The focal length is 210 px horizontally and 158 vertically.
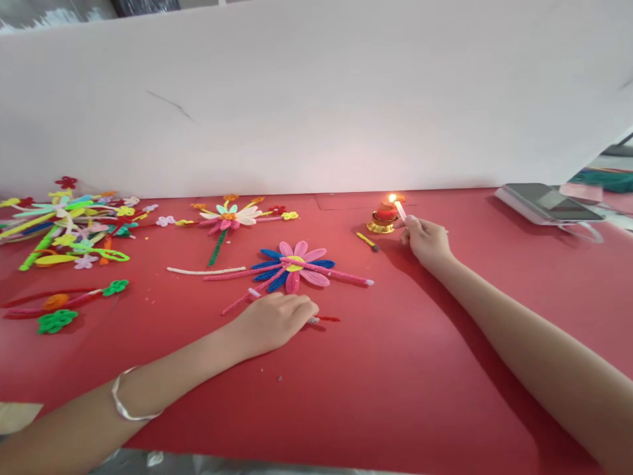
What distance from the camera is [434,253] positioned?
0.358m

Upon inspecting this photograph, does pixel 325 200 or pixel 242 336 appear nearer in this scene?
pixel 242 336

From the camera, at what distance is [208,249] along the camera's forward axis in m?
0.395

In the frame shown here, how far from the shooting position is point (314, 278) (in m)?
0.344

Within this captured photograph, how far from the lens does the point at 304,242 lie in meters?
0.409

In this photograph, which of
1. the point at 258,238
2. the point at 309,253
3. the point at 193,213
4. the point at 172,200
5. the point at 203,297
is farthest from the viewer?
the point at 172,200

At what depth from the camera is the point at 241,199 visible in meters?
0.540

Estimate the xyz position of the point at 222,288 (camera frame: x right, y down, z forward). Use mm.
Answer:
(-155, 111, 328)

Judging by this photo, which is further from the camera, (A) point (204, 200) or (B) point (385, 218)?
(A) point (204, 200)

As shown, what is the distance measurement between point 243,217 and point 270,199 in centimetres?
12.3

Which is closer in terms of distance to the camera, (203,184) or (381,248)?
(381,248)

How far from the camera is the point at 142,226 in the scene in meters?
0.442

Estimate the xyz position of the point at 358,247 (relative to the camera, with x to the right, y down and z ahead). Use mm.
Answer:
(77, 24, 431)

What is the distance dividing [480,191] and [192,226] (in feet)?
2.309

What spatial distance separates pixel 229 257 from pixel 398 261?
305mm

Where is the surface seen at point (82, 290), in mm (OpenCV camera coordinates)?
(-395, 119, 295)

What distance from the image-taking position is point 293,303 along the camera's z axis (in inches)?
10.39

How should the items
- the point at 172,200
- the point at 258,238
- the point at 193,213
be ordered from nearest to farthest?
1. the point at 258,238
2. the point at 193,213
3. the point at 172,200

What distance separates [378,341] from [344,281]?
11.1 cm

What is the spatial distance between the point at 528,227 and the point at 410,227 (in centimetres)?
27.5

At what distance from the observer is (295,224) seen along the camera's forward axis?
1.553 ft

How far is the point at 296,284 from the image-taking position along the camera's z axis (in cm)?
33.7

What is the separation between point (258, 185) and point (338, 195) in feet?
0.705
